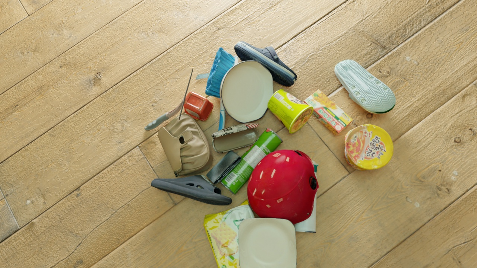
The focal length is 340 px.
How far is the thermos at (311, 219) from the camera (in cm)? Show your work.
Edges: (312, 161), (310, 232)
Physical size parallel to the image plane ≈ 22.3 cm
Apparent size = √((312 - 310)² + (232 - 161)²) = 71 px
Distance from the camera = focal length · physical size / apparent size = 340 · 22.3 / 71 = 106.8 cm
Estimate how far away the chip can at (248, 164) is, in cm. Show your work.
Edges: (276, 133), (227, 188)
Physical size parallel to the image plane ≈ 23.8 cm
Apparent size = √((276 - 227)² + (188 - 133)²) = 74 px
Distance from the camera = focal length · physical size / apparent size = 340 · 23.8 / 74 = 109.4 cm
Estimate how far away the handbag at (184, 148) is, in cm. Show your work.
Edges: (177, 116), (202, 171)
Physical size parallel to the image plane ≈ 19.9 cm
Apparent size = √((202 - 177)² + (171 - 116)²) = 60 px
Distance from the camera = focal length · physical size / apparent size = 340 · 19.9 / 60 = 112.8 cm
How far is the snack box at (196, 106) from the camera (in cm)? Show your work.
Edges: (185, 99), (211, 111)
Physical size parallel to the image plane ≈ 10.0 cm
Apparent size = √((211 - 185)² + (111 - 99)²) = 29 px
Distance from the camera = focal length · physical size / apparent size = 340 · 10.0 / 29 = 117.2 cm
